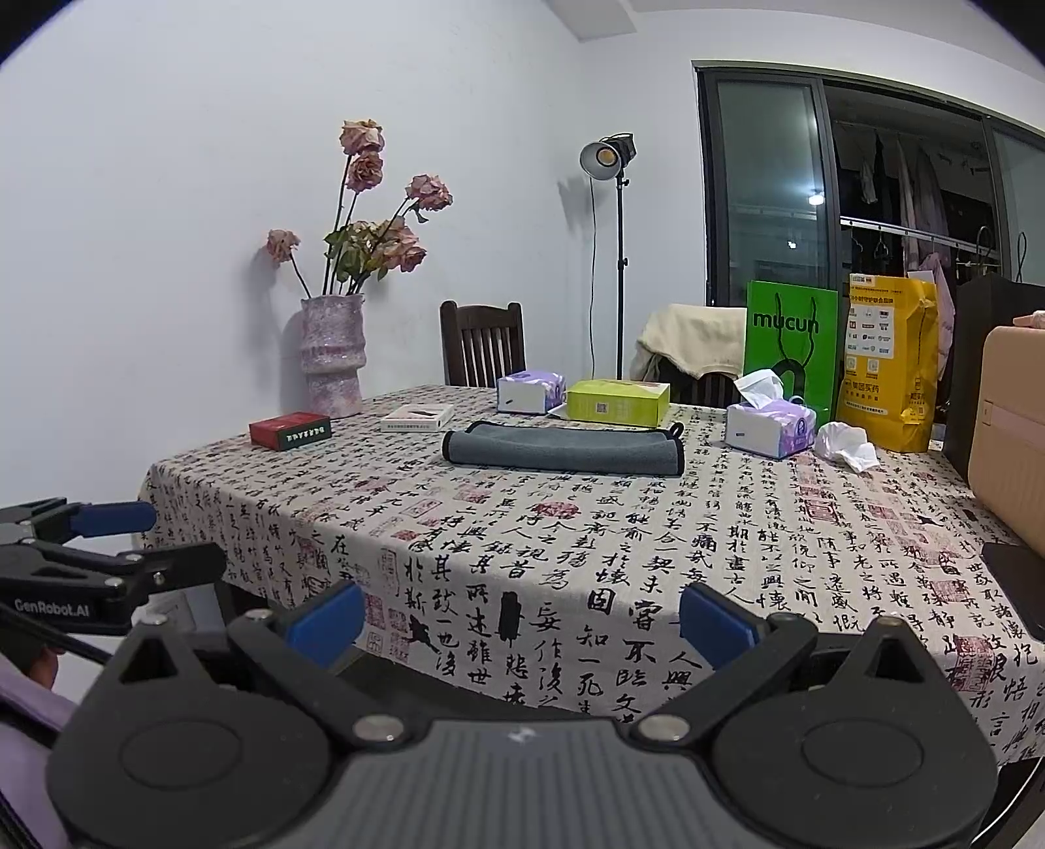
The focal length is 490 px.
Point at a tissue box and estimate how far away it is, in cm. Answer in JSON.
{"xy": [782, 428], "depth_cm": 60.8}
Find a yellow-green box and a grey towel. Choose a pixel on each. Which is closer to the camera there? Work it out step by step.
Yellow-green box: pixel (607, 402), depth ≈ 82.1 cm
Grey towel: pixel (549, 449), depth ≈ 58.0 cm
Comparison: 58.0 < 82.1
Closer to the camera: grey towel
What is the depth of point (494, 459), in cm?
59.3
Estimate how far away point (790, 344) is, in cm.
76.1
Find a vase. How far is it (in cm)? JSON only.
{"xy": [332, 319], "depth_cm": 83.2}
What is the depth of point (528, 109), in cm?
154.7
